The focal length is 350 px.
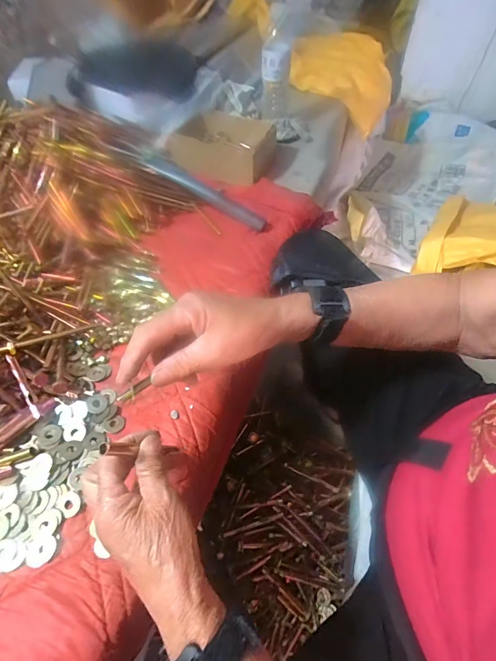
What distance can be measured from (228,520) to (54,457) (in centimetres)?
33.8

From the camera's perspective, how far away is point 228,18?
0.979 m

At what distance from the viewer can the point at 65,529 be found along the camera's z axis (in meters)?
0.320

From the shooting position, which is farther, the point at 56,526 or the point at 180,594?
the point at 56,526

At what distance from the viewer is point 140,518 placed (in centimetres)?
24.6

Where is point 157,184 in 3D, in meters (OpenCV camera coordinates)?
(-0.165, -0.265, 0.634)

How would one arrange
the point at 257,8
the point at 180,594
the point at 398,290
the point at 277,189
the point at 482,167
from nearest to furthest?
the point at 180,594 < the point at 398,290 < the point at 277,189 < the point at 257,8 < the point at 482,167

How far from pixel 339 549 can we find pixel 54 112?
92.8 cm

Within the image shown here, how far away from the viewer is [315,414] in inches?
31.25

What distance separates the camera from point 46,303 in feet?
1.474

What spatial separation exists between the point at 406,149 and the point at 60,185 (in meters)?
1.445

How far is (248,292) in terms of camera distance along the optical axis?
1.656 feet

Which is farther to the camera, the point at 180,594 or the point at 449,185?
the point at 449,185

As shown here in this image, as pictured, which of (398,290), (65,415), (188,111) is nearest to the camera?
(398,290)

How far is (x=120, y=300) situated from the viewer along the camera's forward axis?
49.8 centimetres

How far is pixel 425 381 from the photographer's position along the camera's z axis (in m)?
0.448

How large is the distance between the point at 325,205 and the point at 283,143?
476 millimetres

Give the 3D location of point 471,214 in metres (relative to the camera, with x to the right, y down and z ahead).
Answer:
(0.699, -0.363, 1.094)

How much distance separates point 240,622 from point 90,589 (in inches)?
5.68

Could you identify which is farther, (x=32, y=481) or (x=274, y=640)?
(x=274, y=640)

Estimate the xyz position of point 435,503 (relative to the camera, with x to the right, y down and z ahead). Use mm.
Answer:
(157, 145, 292)

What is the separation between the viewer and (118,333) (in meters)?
0.464

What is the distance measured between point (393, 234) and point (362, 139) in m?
0.355
